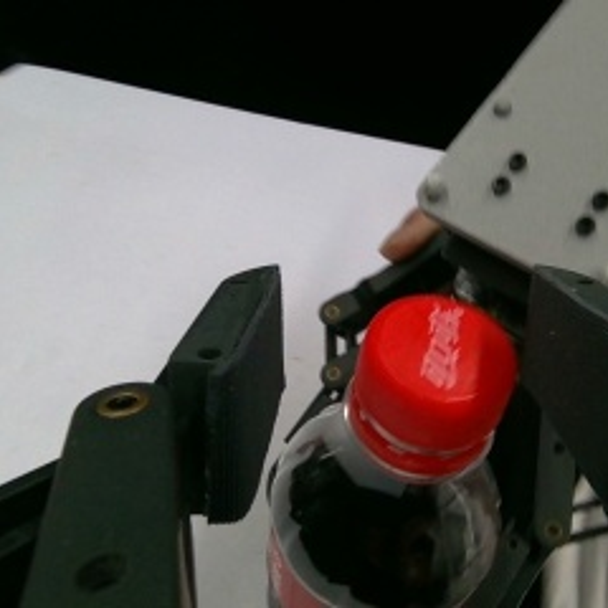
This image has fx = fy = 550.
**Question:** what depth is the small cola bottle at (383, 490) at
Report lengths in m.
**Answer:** 0.118m

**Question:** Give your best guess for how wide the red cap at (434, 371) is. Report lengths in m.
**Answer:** 0.026m

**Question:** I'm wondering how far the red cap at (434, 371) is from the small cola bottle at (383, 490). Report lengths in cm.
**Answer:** 4.0cm

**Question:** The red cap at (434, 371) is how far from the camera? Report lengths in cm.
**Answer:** 9.2cm

